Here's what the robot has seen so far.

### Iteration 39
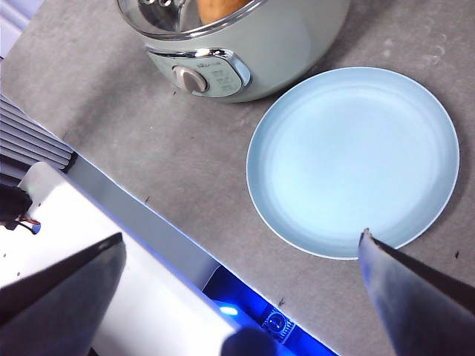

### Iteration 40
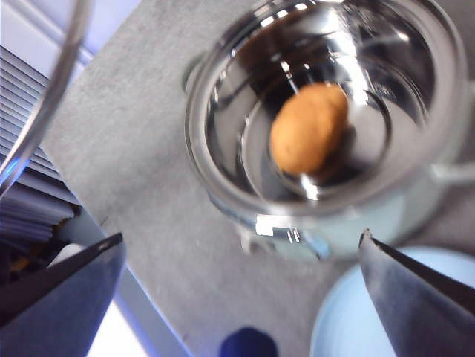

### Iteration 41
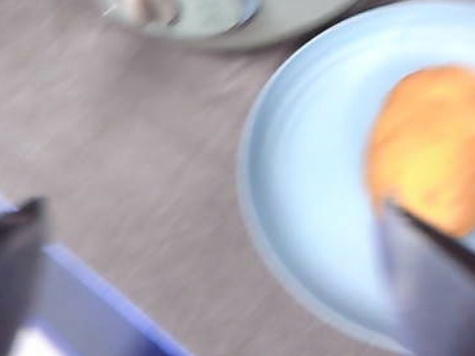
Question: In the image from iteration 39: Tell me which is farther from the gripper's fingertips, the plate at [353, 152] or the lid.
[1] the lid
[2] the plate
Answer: 1

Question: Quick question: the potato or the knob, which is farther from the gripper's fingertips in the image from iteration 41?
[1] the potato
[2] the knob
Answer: 2

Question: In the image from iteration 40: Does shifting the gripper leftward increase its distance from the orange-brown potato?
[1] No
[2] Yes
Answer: 2

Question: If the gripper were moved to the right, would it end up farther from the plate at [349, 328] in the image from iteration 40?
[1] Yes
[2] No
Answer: 2

